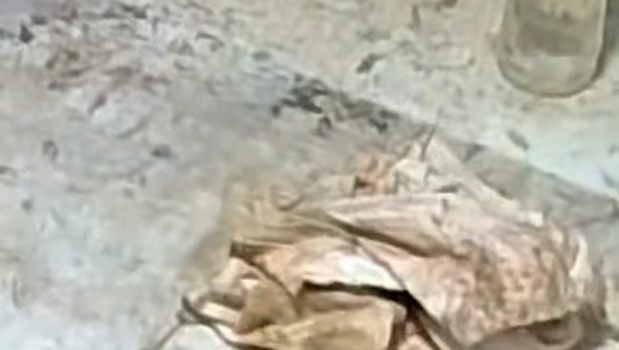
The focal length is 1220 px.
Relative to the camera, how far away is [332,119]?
28.43 inches

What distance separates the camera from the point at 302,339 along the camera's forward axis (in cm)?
55.6

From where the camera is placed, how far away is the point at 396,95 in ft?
2.467

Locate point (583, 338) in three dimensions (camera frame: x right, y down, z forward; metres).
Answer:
(0.132, 0.078, 0.592)

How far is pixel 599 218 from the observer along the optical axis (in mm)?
674

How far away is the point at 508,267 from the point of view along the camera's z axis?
547 mm

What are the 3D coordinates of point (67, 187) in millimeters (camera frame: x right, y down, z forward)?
(-132, 7, 663)

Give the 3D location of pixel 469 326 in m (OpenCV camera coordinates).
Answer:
(0.070, 0.066, 0.532)

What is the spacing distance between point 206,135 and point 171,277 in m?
0.113

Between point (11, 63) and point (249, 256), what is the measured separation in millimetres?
234

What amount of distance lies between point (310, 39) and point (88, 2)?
14.7cm

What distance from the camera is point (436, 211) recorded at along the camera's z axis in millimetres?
571

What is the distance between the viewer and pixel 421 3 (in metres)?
0.843

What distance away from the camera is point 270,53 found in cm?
78.2

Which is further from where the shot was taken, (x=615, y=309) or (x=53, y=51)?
(x=53, y=51)

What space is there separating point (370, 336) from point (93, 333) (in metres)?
0.140

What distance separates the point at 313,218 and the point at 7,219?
165 millimetres

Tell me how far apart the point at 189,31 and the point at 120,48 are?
0.159ft

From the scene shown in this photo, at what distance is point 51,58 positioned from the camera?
0.747 metres

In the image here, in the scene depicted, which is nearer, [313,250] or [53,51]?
[313,250]
